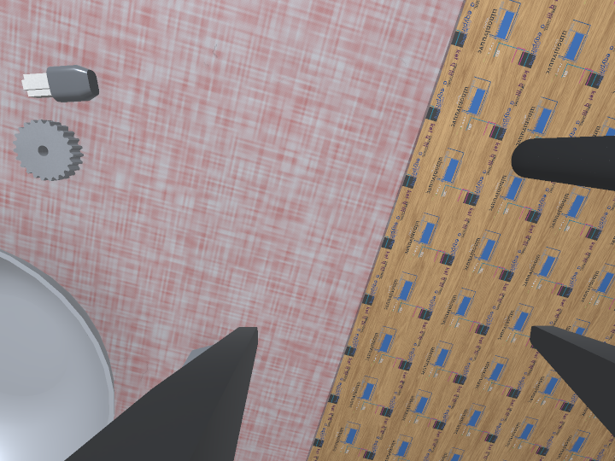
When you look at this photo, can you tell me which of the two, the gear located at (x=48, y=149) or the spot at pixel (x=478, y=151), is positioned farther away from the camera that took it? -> The spot at pixel (x=478, y=151)
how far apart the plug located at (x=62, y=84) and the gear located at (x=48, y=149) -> About 39 millimetres
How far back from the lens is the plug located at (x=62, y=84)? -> About 187 millimetres
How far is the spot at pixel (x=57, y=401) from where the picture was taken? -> About 246 millimetres
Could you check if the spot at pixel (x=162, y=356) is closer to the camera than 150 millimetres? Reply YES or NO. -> NO
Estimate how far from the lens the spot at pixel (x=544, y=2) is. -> About 709 millimetres
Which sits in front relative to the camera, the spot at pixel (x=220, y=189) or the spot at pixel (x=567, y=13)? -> The spot at pixel (x=220, y=189)
